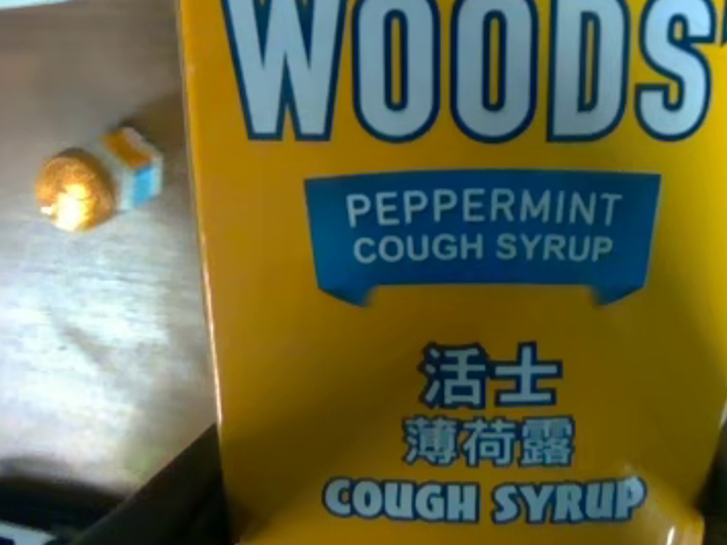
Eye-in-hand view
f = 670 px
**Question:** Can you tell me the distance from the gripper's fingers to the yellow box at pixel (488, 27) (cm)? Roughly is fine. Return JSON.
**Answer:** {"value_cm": 6}

